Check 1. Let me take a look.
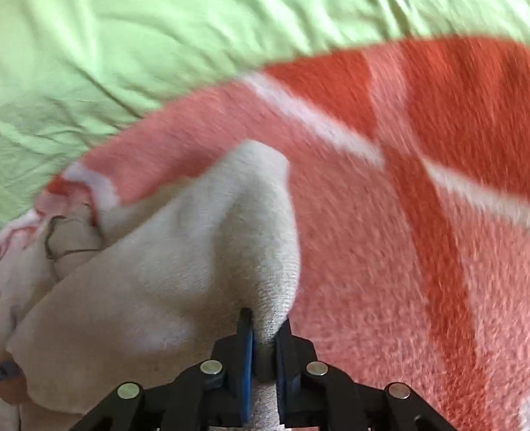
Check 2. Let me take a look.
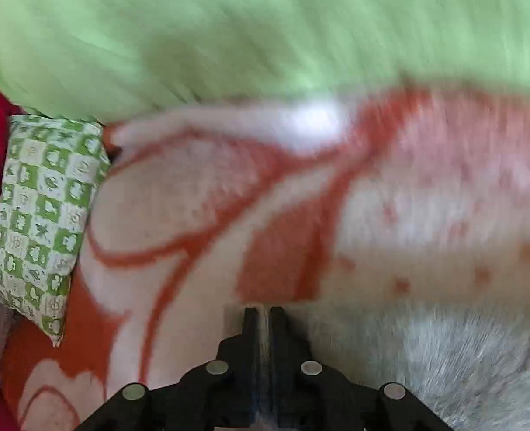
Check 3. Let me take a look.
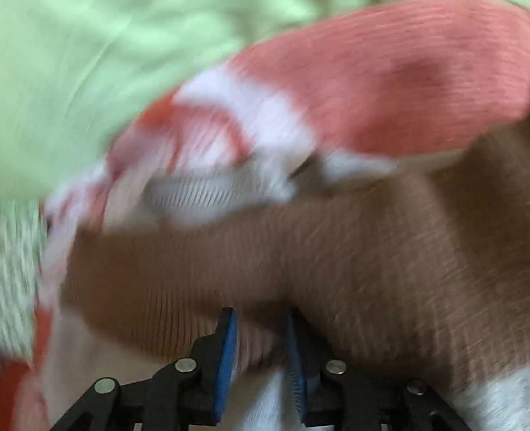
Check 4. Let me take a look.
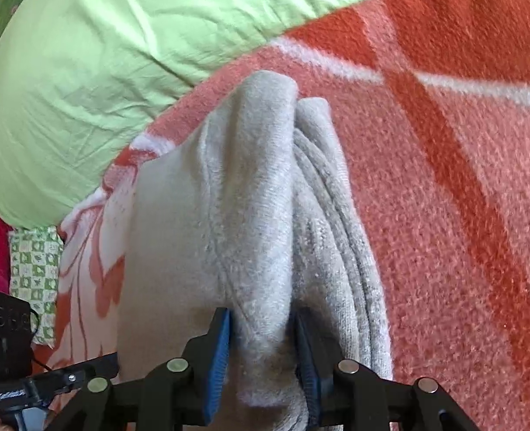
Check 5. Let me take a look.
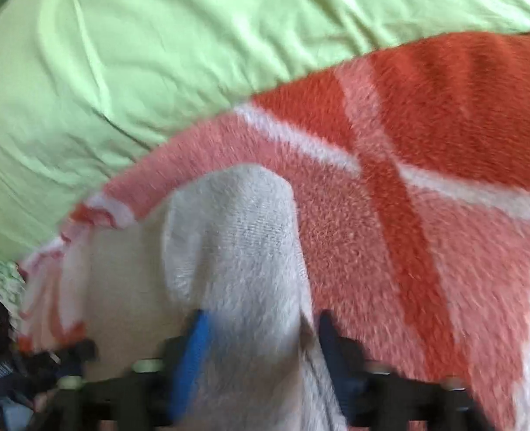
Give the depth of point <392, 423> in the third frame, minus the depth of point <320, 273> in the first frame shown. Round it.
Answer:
-0.09 meters.
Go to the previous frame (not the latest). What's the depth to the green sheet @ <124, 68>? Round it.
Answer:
0.25 meters.
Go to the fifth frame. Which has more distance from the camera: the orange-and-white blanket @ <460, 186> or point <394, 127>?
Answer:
Point <394, 127>.
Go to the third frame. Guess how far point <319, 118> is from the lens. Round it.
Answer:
0.15 meters.
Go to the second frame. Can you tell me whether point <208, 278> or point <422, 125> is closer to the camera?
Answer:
Point <422, 125>.
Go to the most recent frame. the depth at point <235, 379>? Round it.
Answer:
0.10 meters.
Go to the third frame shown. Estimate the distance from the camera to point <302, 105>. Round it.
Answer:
0.15 meters.
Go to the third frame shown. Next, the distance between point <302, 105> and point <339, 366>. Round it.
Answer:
0.14 meters.
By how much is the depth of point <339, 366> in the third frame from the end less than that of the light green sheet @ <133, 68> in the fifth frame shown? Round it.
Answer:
0.13 meters.
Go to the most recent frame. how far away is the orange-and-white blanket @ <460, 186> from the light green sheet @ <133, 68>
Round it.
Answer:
0.28 meters.
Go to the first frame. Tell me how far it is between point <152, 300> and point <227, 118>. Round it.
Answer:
0.15 meters.
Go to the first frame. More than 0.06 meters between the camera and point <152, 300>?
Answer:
Yes.
